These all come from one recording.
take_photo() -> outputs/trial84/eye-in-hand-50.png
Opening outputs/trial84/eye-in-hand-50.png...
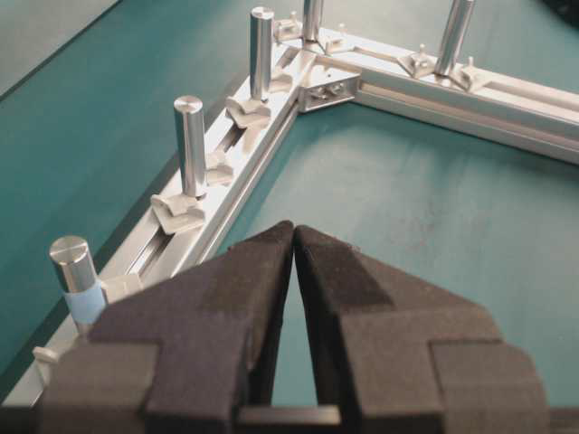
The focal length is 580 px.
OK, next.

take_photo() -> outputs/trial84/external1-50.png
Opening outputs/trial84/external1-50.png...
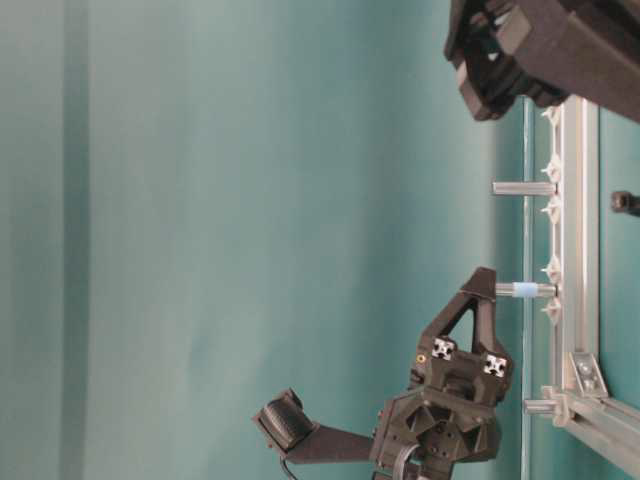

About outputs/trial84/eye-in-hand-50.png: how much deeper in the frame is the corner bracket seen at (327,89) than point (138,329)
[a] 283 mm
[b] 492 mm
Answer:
a
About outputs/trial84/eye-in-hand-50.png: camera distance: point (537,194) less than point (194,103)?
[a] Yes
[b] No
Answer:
b
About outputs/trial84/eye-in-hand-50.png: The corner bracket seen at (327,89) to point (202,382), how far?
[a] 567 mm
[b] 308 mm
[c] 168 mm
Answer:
b
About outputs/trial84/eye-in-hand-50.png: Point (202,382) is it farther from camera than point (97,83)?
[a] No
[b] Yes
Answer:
a
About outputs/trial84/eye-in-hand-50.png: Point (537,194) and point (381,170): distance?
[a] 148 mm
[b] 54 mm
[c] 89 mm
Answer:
c
